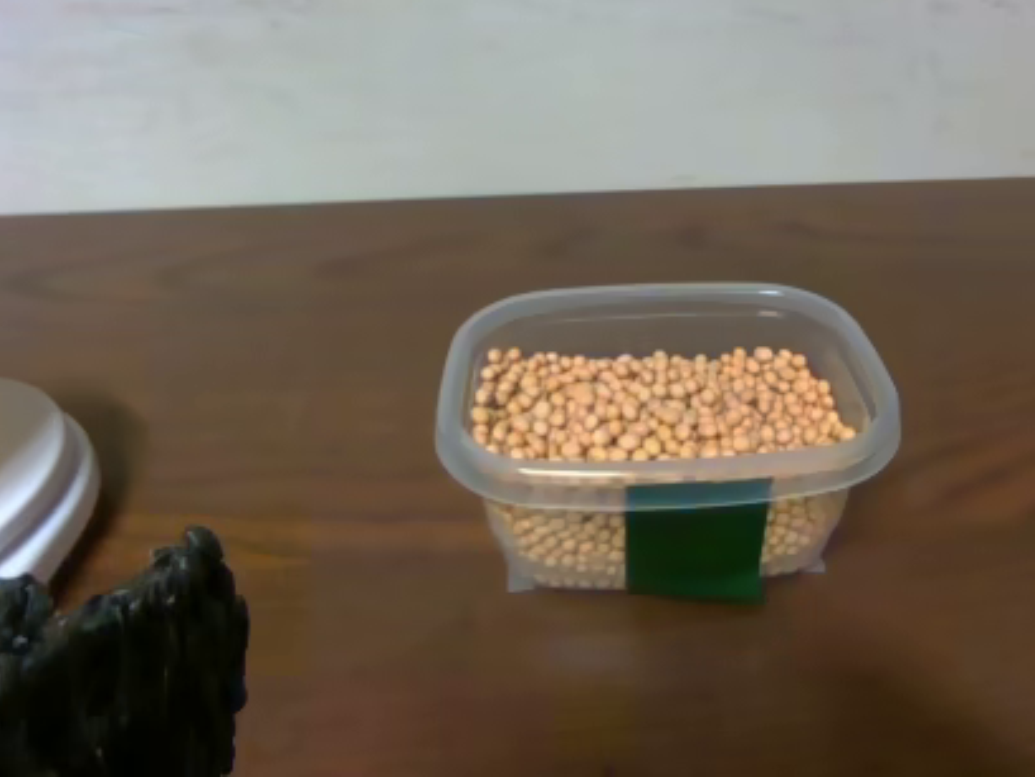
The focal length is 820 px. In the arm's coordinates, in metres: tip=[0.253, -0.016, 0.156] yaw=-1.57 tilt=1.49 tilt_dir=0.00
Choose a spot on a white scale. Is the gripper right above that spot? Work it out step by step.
White scale: pixel (3, 532)
Where the gripper would land: below the image
Error right in the image ≈ -0.219 m
Error up in the image ≈ 0.142 m
Image right, in the arm's axes = (cos(yaw), sin(yaw)) = (cos(-1.57), sin(-1.57)) = (0.001, -1.000)
Image up, in the arm's axes = (-sin(yaw), cos(yaw)) = (1.000, 0.001)
Move = error right * image right + error up * image up = -0.219 * (0.001, -1.000) + 0.142 * (1.000, 0.001) = (0.142, 0.219) m
Target = tip + move = (0.253, -0.016) + (0.142, 0.219) = (0.395, 0.203) m
Distance to move = sqrt(0.142^2 + 0.219^2) = 0.261 m
Lined up (within 0.02 m)? 0.261 >= 0.02, so no
